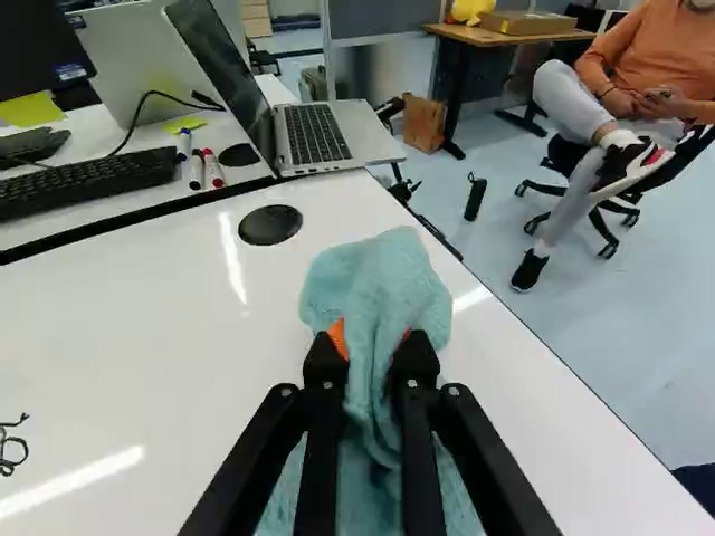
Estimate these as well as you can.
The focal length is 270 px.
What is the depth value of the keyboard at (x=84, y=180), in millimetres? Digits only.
400
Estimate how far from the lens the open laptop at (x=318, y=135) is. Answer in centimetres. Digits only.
52.4
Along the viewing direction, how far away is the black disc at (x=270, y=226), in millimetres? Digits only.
377
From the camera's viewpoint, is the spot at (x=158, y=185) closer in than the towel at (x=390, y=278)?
Nope.
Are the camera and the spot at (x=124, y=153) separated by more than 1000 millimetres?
Nope.
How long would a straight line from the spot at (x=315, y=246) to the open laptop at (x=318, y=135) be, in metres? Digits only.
0.294
